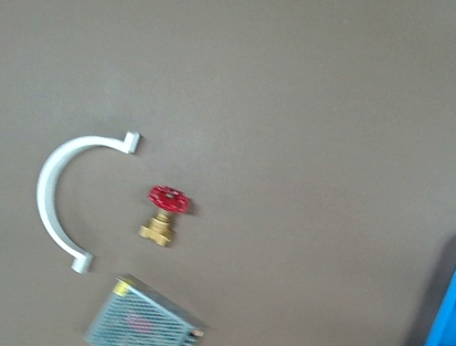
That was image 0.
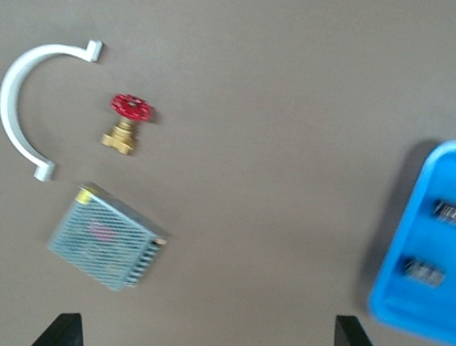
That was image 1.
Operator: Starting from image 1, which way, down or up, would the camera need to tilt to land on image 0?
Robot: Up.
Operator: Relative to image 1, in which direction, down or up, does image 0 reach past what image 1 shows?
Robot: Up.
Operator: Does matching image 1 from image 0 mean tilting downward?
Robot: Yes.
